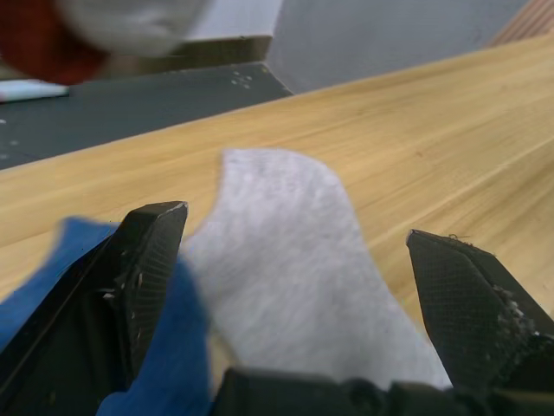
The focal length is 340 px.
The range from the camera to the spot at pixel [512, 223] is 25.5 cm.
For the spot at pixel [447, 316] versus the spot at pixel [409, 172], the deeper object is the spot at pixel [409, 172].
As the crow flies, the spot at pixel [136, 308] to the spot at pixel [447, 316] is 7.2 cm.
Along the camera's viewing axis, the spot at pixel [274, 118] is 25.1 cm out.
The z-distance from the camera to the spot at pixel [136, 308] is 6.7 cm.
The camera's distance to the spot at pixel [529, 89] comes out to 35.2 cm.
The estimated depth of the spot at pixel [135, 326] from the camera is 6.7 cm.
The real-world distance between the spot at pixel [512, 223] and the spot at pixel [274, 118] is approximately 19.7 cm.
